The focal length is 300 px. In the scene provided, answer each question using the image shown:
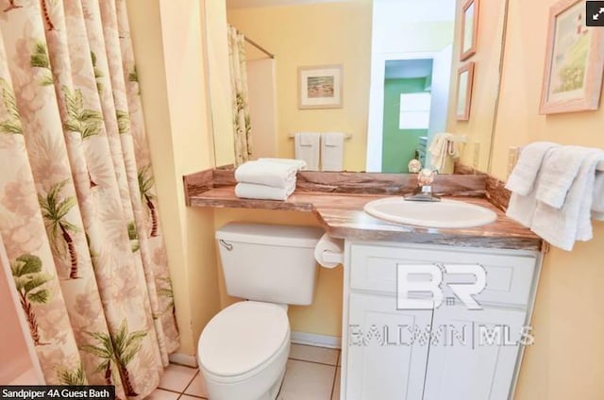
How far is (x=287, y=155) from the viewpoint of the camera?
65.8 inches

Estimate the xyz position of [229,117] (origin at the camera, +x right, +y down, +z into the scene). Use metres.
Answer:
(-0.40, -0.46, 1.70)

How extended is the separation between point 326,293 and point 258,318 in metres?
0.48

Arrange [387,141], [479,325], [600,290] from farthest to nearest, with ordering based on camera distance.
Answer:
1. [387,141]
2. [479,325]
3. [600,290]

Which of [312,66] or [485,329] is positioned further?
[312,66]

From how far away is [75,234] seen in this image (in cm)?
103

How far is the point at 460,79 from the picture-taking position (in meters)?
1.44

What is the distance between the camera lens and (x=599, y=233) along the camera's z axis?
735 millimetres

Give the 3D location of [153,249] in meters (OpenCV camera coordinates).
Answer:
(-0.69, 0.23, 1.42)

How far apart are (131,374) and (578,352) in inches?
60.5

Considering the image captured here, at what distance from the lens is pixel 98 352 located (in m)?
1.15

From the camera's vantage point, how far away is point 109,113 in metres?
1.14

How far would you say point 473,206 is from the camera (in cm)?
127

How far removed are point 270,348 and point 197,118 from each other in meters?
1.12

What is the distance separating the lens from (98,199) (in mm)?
1136

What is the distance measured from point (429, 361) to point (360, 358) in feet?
0.83

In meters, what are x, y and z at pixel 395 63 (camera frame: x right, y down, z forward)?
(0.45, -0.65, 1.45)

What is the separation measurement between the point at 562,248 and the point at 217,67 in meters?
1.61

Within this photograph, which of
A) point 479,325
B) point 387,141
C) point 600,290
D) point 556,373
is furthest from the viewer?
point 387,141

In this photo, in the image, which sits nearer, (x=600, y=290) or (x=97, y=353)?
(x=600, y=290)

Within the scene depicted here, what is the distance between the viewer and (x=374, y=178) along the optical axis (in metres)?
1.55

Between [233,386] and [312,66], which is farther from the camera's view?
[312,66]

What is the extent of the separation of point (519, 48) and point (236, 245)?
142cm
